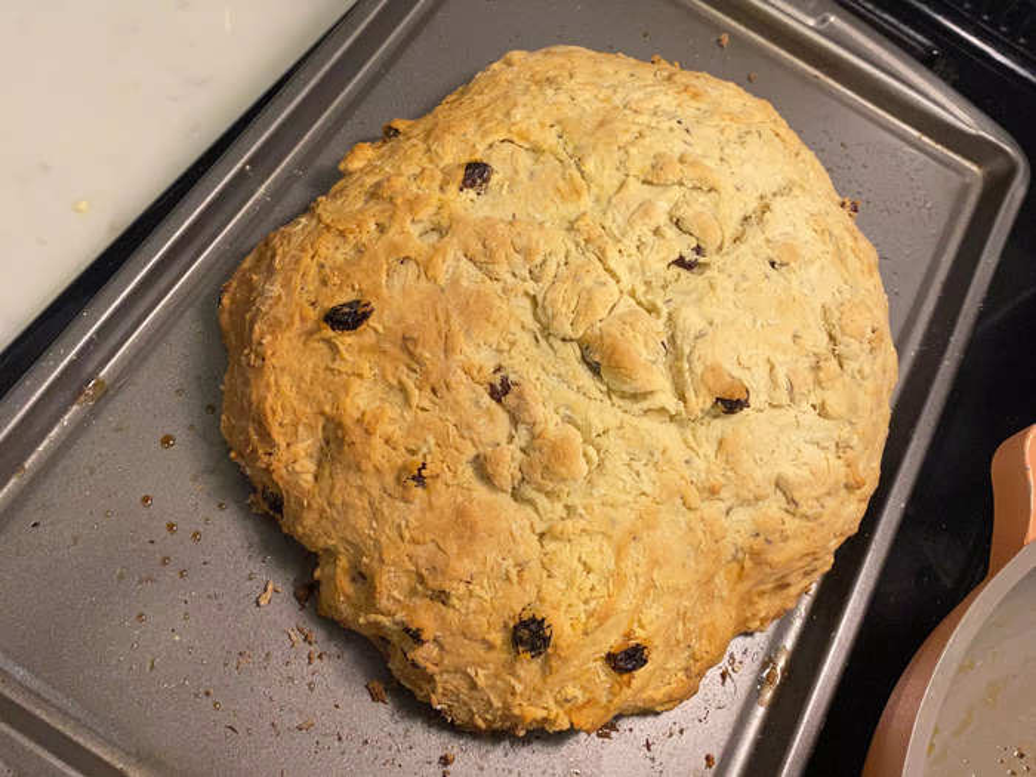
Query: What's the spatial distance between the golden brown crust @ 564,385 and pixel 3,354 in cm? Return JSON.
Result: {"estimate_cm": 25.8}
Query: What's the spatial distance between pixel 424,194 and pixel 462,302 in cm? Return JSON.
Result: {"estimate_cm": 4.8}
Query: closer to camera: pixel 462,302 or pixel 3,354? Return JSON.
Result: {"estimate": "pixel 462,302"}
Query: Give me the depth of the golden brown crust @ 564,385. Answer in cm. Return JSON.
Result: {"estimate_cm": 44.1}
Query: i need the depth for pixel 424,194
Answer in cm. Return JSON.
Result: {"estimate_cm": 46.0}
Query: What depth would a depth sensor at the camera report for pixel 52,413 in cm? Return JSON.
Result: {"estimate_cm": 49.3}
